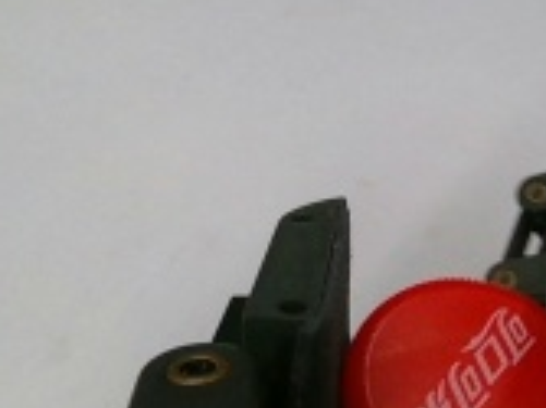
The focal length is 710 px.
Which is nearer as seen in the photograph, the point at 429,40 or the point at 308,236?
the point at 308,236

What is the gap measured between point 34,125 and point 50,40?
0.195 ft

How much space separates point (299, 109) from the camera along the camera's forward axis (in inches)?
14.62

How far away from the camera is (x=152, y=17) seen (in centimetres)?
41.3

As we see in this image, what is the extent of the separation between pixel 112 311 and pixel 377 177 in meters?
0.13

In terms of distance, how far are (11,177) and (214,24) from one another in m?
0.14

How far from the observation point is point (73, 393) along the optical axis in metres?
0.28

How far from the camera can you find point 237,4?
1.381 feet

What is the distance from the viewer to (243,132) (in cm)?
36.2

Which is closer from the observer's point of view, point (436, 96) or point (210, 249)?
point (210, 249)

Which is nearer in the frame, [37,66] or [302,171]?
[302,171]

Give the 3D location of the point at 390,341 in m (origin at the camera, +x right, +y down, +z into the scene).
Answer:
(0.015, 0.018, 0.091)

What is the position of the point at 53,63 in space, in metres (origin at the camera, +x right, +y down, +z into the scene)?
(-0.108, -0.071, 0.391)

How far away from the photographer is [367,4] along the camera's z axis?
0.42 meters

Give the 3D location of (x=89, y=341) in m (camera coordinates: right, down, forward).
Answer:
(-0.071, 0.055, 0.296)

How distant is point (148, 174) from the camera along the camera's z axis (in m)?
0.35

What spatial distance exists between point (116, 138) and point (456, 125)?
0.17m

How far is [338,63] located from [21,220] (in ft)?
0.58

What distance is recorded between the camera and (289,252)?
96mm

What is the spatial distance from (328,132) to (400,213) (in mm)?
60

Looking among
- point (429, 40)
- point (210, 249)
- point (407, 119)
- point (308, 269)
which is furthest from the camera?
point (429, 40)

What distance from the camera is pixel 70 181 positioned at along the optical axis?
0.34 metres

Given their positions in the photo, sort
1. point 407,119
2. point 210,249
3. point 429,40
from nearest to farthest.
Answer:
point 210,249 → point 407,119 → point 429,40
